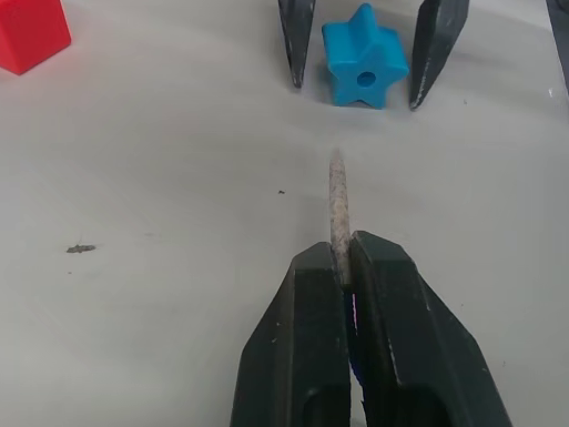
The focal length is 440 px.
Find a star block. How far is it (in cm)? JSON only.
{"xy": [365, 59], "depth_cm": 16.5}
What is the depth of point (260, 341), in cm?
6.8
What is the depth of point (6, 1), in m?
0.146
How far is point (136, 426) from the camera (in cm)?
10.5
